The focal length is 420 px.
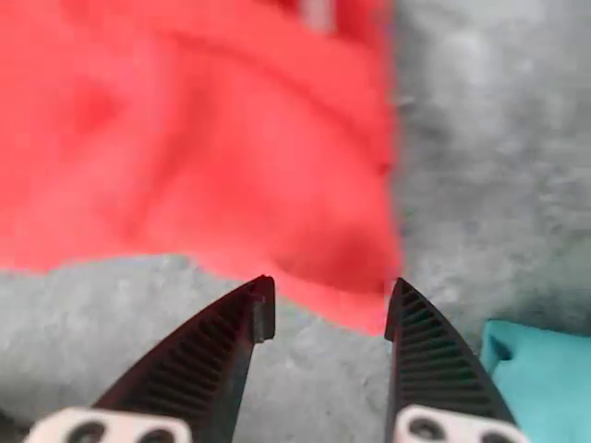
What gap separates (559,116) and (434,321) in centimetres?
8.7

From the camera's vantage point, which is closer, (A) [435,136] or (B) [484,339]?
(A) [435,136]

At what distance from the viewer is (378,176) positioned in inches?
5.86

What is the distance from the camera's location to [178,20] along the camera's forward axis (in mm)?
130

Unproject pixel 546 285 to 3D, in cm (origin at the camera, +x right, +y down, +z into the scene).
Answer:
(9.9, 2.6, 17.1)

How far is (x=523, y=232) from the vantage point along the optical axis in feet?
0.525

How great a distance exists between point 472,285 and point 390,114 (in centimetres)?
8.0

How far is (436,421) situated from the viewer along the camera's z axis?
0.243 ft

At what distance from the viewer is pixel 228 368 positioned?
0.306 ft

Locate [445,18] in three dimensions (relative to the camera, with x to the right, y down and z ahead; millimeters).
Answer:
(44, -63, 129)

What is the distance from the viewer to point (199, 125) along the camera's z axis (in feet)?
0.470

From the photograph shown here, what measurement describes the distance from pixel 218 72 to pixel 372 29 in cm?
5.1

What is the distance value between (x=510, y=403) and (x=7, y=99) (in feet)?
0.683

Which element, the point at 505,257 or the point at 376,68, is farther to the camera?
the point at 505,257

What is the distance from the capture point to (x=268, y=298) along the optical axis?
12.2 cm

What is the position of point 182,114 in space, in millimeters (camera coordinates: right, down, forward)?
(-41, -36, 141)

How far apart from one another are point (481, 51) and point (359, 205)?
2.49 inches

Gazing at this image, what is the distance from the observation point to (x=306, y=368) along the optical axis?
0.194 m

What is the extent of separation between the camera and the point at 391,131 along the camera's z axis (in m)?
0.143

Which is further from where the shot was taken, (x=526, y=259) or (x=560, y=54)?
(x=526, y=259)

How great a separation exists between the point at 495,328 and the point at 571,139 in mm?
79
